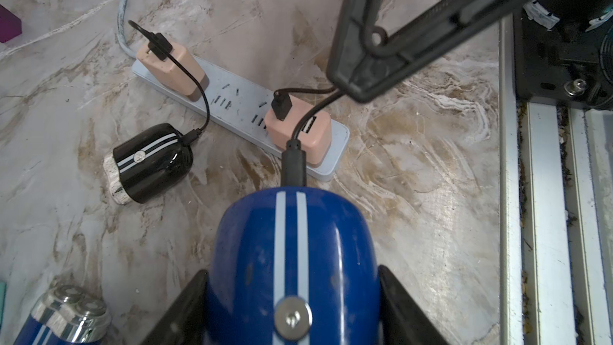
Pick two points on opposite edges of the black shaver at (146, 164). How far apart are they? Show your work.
Actual span ≈ 5.1 cm
Edge pixels: (130, 138), (162, 190)
Span in pixels = √((162 - 130)² + (190 - 138)²) = 61 px
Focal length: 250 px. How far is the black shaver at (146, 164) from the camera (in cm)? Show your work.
Distance = focal length · actual span / span in pixels = 250 · 5.1 / 61 = 20.9 cm
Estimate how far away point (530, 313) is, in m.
0.17
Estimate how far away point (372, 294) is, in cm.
7.3
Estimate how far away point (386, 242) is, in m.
0.20
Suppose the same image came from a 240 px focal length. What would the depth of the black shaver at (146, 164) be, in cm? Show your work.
Distance = focal length · actual span / span in pixels = 240 · 5.1 / 61 = 20.1 cm
